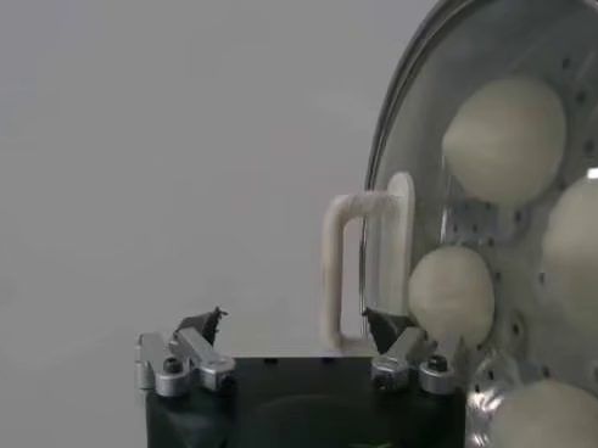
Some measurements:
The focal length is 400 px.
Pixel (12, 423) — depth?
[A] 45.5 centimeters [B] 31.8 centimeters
A
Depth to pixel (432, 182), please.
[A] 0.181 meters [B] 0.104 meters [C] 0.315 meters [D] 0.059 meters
C
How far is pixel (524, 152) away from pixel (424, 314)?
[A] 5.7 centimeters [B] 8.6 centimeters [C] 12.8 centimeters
C
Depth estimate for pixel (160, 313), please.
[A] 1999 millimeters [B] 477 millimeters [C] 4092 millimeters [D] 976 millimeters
B
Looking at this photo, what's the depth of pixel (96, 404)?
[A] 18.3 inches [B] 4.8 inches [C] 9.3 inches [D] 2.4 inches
A
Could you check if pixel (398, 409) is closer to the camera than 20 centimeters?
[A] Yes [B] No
A
